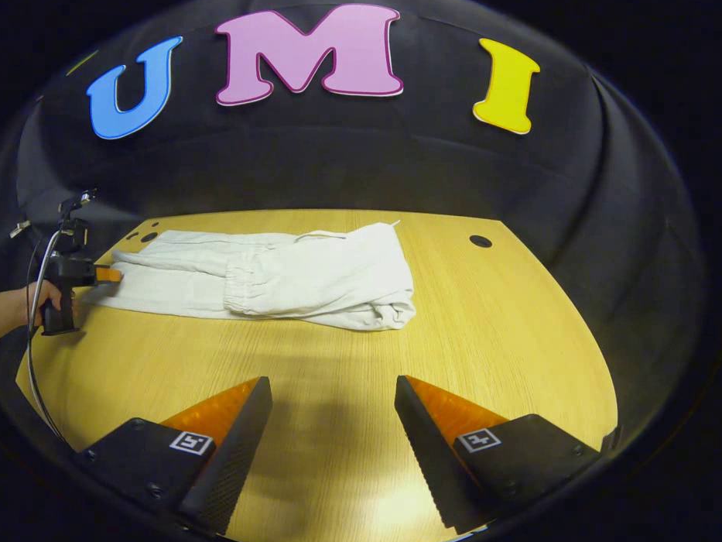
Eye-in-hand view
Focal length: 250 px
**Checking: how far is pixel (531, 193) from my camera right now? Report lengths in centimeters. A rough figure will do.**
55 centimeters

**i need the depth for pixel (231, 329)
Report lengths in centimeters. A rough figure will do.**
31 centimeters

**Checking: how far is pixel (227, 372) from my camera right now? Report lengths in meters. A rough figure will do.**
0.25 meters

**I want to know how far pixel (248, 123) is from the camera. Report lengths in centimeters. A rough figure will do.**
40 centimeters

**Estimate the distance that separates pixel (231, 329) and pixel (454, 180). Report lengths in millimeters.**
587 millimeters

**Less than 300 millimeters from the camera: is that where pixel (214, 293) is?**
no

